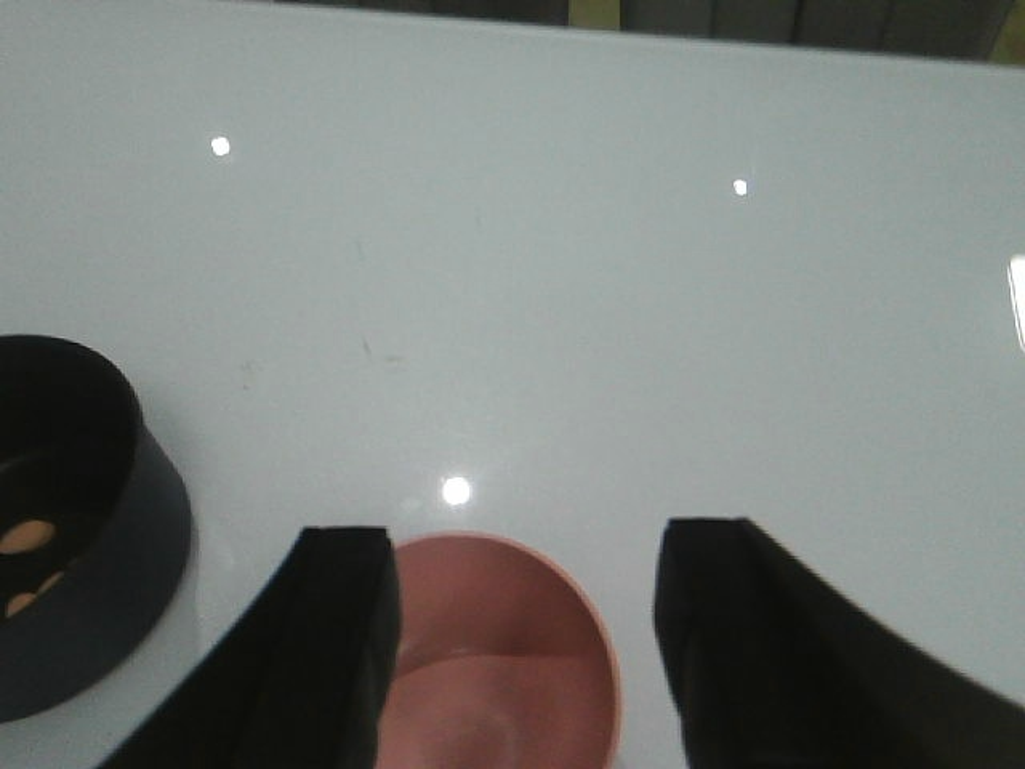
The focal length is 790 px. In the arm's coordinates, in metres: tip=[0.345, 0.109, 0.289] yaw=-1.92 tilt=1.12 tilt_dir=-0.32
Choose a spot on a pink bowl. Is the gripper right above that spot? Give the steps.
Pink bowl: pixel (500, 664)
Spot straight below the gripper: below the picture
Gap right in the picture ≈ -0.030 m
Gap up in the picture ≈ 0.091 m
Picture right, in the arm's axes = (cos(yaw), sin(yaw)) = (cos(-1.92), sin(-1.92)) = (-0.342, -0.940)
Picture up, in the arm's axes = (-sin(yaw), cos(yaw)) = (0.940, -0.342)
Move = gap right × picture right + gap up × picture up = -0.030 × (-0.342, -0.940) + 0.091 × (0.940, -0.342) = (0.096, -0.003) m
New position = tip + move = (0.345, 0.109) + (0.096, -0.003) = (0.441, 0.106) m
Length of the move = √(0.096² + (-0.003)²) = 0.096 m
Lined up (within 0.02 m)? 0.096 ≥ 0.02, so no
